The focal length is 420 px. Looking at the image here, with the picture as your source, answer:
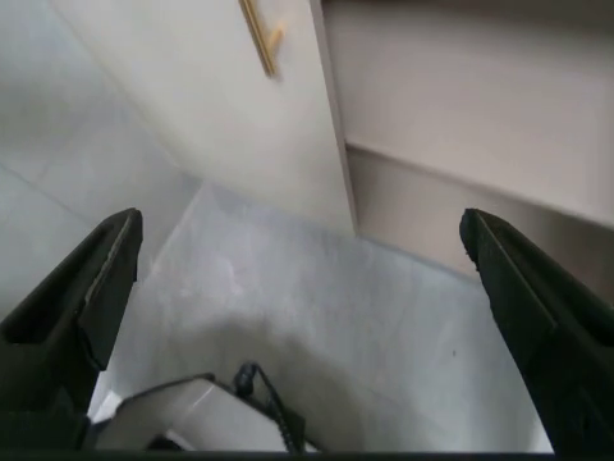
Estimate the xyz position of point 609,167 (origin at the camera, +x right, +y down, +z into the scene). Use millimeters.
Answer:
(311, -65, 452)

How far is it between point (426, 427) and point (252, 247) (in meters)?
0.476

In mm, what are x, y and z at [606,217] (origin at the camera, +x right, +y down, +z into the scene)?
(296, -13, 434)

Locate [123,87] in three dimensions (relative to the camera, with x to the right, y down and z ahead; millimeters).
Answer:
(-287, -223, 629)

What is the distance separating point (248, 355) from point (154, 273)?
11.81 inches

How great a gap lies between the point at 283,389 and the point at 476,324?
1.232 ft

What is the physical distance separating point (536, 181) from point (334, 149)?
8.67 inches

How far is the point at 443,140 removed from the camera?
50.0 centimetres

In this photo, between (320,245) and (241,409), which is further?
(320,245)

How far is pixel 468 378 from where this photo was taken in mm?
721

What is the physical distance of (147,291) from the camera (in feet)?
3.092

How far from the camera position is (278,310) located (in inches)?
33.84

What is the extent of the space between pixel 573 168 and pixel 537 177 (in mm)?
36

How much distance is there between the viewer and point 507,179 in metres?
0.467

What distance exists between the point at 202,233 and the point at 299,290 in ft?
0.878

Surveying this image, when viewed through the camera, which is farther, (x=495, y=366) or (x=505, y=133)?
(x=495, y=366)

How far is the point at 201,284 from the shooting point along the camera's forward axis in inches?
36.18

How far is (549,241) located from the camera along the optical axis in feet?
2.323

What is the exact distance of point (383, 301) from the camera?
0.812 meters

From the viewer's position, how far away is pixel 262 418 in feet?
1.846

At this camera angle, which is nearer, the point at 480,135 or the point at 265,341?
the point at 480,135
